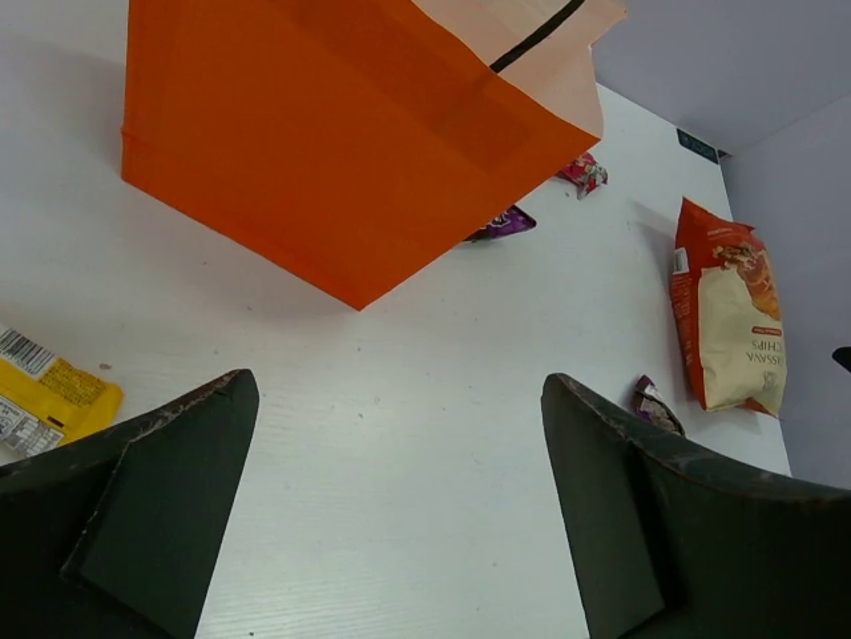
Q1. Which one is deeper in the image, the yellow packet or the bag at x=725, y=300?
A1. The bag

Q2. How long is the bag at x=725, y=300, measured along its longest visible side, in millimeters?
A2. About 228 mm

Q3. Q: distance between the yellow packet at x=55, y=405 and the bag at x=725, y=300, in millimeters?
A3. About 674 mm

